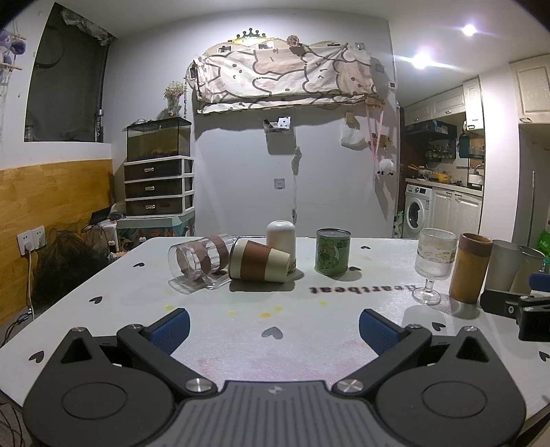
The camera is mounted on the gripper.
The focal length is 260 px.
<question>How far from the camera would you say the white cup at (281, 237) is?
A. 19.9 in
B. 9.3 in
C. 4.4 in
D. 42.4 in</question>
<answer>A</answer>
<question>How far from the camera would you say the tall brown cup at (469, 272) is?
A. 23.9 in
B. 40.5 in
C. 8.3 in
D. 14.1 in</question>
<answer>D</answer>
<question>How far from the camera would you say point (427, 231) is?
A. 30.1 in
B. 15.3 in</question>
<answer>B</answer>
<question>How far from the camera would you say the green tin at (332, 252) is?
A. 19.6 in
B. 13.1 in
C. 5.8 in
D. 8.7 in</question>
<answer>A</answer>
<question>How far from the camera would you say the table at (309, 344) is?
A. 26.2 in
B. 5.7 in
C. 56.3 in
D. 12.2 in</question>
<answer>D</answer>
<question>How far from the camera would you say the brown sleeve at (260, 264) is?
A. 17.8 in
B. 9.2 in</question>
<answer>A</answer>
